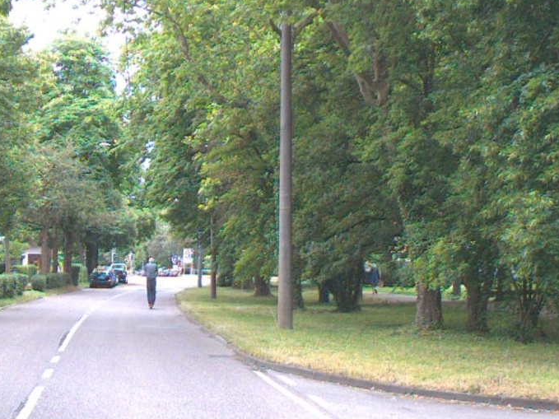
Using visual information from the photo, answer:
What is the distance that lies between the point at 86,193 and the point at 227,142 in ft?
106

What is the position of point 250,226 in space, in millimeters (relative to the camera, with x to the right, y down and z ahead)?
(-946, 536, 43487)

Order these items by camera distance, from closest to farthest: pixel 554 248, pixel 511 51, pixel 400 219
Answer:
1. pixel 554 248
2. pixel 511 51
3. pixel 400 219

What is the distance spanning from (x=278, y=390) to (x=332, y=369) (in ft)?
8.03

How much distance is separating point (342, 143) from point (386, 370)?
1582cm

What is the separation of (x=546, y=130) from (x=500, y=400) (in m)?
5.03

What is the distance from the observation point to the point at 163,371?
20157 millimetres

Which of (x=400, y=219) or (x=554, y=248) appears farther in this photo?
(x=400, y=219)

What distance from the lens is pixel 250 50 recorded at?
45629 millimetres

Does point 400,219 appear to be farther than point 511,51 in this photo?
Yes

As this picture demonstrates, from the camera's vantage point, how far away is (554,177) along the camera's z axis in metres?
19.3

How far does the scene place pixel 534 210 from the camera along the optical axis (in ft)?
63.4

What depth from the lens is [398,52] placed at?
26266 mm

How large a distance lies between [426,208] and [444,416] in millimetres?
15185

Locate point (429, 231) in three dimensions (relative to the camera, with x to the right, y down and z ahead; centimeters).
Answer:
(312, 45, 2832)

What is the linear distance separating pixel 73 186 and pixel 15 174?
118ft

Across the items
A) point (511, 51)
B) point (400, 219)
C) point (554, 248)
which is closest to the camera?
point (554, 248)

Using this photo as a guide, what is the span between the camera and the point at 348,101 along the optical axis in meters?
32.0

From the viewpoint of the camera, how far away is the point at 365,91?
101ft

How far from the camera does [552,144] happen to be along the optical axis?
63.7 feet

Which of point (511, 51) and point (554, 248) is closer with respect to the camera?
point (554, 248)

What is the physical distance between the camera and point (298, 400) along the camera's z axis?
53.1 feet

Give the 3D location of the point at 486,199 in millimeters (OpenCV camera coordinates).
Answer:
(3435, -142, 22802)
